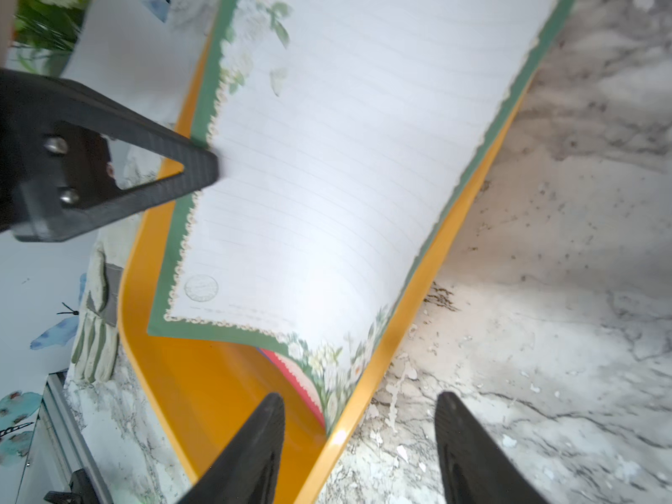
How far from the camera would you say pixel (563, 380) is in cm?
Pixel (563, 380) sits about 14.3 cm away.
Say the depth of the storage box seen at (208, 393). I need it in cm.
I'd say 23.1 cm.
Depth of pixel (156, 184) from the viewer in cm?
Approximately 13.4 cm.
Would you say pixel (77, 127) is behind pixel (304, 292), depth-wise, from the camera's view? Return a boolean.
false
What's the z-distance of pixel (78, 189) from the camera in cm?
It's 12.2 cm away.
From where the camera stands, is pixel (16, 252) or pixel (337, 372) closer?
Pixel (337, 372) is nearer the lens.
